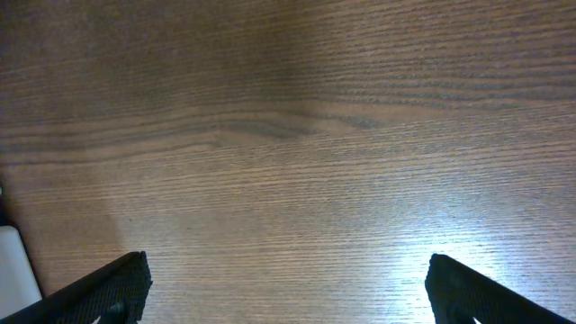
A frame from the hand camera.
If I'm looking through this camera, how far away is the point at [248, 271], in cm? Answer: The camera is 20.1 cm from the point at [248, 271].
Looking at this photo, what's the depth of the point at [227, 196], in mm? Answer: About 195 mm.
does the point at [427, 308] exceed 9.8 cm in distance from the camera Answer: Yes.
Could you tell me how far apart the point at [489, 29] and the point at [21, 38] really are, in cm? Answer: Somewhere around 29.6 cm.
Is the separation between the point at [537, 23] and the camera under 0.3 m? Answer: Yes.
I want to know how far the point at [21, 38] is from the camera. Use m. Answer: Approximately 0.199 m.
